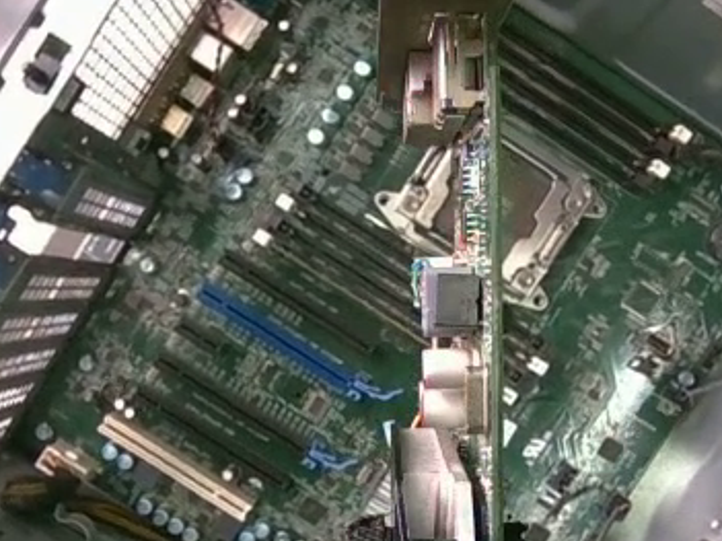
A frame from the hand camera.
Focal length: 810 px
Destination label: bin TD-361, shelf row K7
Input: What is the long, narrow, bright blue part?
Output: It is an expansion card slot.
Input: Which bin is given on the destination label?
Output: Bin TD-361
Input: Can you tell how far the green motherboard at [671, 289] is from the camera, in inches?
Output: 16.3 inches
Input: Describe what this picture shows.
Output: It shows the inside of a computer with a green motherboard, a metal-framed processor socket and several slots, with another circuit board seen edge-on in front.
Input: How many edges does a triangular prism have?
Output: A triangular prism has nine edges.
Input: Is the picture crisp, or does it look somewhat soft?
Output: It looks somewhat soft, with fine details blurred.
